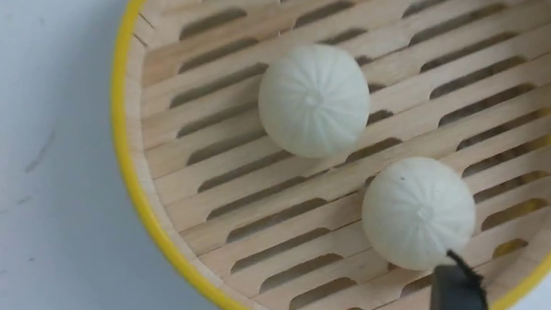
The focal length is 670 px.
(1) Find the depth of pixel (285, 51). [meters] Tell me briefly.
Solution: That's 0.324 m.
(2) Check which of pixel (532, 241) and pixel (103, 125) is farther from the camera. Tell me briefly.
Solution: Pixel (103, 125) is more distant.
(3) From the camera, how far is pixel (147, 172) in meters? Tell me briefly.
Solution: Roughly 0.317 m from the viewpoint.
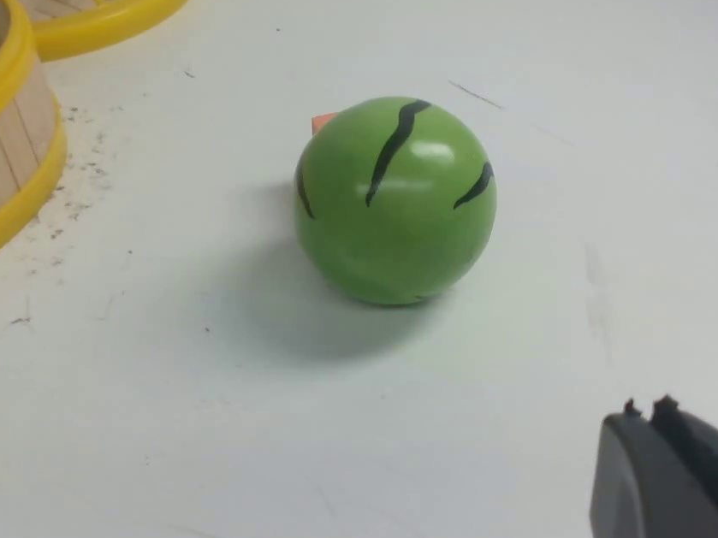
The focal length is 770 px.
(4) Find the depth of pixel (311, 370). [meters] Tell me briefly.
Solution: That's 0.280 m.
(5) Check which of pixel (201, 110) and pixel (412, 357) is farther from the camera. Tell me briefly.
Solution: Pixel (201, 110) is more distant.
(6) From the camera, how far is pixel (337, 276) in meters? Tell me briefly.
Solution: Roughly 0.281 m from the viewpoint.
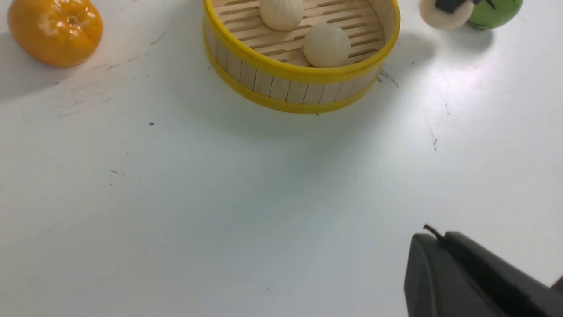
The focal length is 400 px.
(7) Find the depth of pixel (444, 271). [meters] Tell me briefly.
Solution: That's 0.095 m.
(8) From the camera, how far is pixel (109, 97) in meters? Tell me briefly.
Solution: Roughly 0.411 m from the viewpoint.
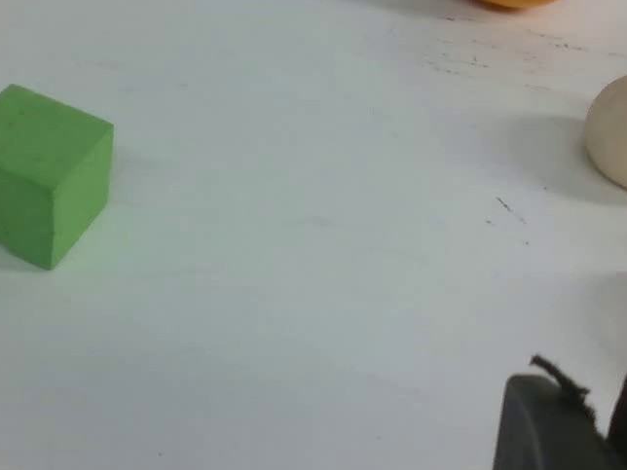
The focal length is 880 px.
(9) Find the depth of pixel (588, 415). [meters] Tell me briefly.
Solution: That's 0.107 m.
(10) From the camera, how far is pixel (349, 48) in meters? Tell me briefly.
Solution: Roughly 0.369 m from the viewpoint.
